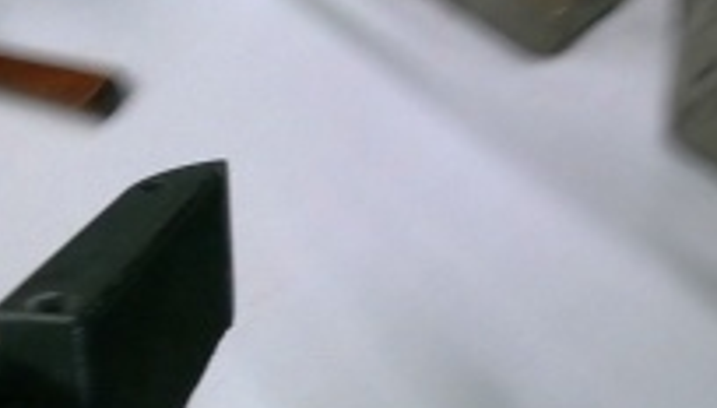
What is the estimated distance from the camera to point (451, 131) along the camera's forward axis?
0.210m

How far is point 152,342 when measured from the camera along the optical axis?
0.258 feet

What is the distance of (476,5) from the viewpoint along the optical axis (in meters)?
0.223

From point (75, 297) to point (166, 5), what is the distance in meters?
0.222

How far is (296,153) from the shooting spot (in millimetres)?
219

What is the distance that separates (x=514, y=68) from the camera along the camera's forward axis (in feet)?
0.714

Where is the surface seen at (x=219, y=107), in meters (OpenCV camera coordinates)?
(-0.042, -0.030, 0.236)

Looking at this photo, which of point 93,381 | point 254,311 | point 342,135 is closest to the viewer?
point 93,381

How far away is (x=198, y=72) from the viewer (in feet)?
0.813

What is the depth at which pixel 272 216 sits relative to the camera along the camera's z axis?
0.682 ft

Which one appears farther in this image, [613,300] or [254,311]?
[254,311]

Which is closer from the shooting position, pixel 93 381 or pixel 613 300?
pixel 93 381

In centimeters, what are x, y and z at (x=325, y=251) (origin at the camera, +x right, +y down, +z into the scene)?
(-0.8, 1.2, 19.7)

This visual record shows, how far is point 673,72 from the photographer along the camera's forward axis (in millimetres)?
173

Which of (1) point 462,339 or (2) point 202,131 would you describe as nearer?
(1) point 462,339

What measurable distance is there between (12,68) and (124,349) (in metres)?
0.208

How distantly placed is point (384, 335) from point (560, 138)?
70mm

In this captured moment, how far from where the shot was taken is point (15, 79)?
250 mm

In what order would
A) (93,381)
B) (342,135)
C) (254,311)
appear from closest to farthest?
(93,381) < (254,311) < (342,135)

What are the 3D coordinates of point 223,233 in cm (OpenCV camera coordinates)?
(-1.6, 0.4, 9.7)

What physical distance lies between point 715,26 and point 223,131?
14.0cm

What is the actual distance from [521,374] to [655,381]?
28mm

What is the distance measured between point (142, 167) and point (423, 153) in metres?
0.083
